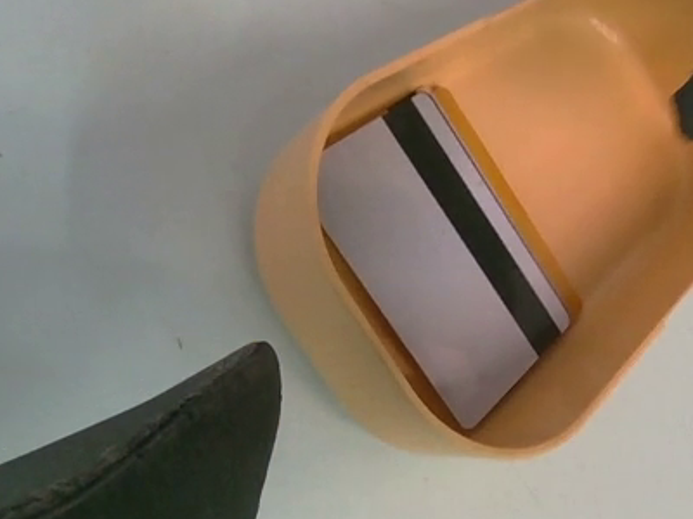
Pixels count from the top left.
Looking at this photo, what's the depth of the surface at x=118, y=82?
About 19.5 cm

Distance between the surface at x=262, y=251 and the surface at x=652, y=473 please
About 16.2 cm

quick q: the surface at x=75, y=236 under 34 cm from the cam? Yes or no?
Yes

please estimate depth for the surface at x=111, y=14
About 19.8 cm

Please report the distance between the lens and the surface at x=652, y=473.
About 24.8 cm

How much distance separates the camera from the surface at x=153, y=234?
About 19.1 cm

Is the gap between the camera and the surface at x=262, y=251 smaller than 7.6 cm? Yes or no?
No

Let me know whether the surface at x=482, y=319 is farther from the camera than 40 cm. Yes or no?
No

